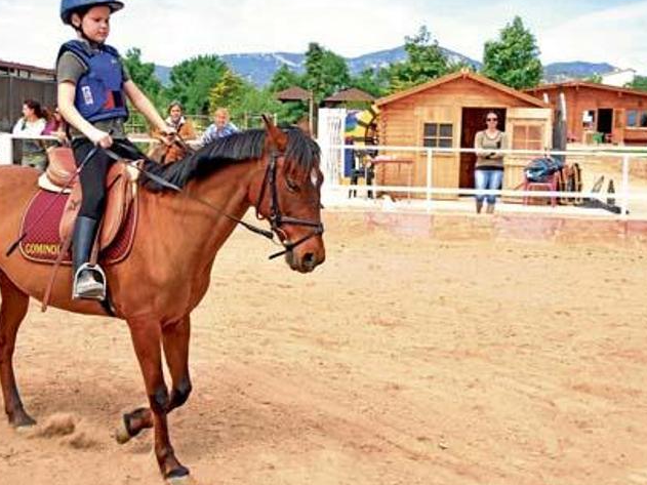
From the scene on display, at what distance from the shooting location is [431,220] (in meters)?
12.9

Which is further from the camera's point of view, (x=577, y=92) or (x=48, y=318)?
(x=577, y=92)

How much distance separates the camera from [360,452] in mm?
4639

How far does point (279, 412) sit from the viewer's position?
207 inches

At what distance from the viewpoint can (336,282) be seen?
934 cm

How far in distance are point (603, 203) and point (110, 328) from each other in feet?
44.7

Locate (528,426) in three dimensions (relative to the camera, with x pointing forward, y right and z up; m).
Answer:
(5.11, 1.20, -1.07)

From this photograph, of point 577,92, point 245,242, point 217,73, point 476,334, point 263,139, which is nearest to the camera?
point 263,139

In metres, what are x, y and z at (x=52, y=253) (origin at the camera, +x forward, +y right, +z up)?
(4.52, -1.42, -0.06)

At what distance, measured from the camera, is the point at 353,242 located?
1224 centimetres

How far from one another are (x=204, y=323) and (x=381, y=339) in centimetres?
155

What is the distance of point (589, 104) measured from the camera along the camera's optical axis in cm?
5343

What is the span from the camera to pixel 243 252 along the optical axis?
1118 centimetres

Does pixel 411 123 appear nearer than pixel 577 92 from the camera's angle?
Yes

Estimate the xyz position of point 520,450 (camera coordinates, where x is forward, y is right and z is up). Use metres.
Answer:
(4.73, 1.07, -1.13)

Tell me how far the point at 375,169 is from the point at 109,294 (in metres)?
15.7

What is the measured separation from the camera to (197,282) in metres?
4.35

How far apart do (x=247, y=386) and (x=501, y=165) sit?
935 cm

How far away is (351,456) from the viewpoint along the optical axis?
15.0 ft

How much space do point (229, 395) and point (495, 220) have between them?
798cm

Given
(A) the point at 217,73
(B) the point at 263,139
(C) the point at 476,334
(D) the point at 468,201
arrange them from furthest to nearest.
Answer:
1. (A) the point at 217,73
2. (D) the point at 468,201
3. (C) the point at 476,334
4. (B) the point at 263,139

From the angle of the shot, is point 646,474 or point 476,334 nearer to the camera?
point 646,474

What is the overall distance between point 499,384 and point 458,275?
4035 mm
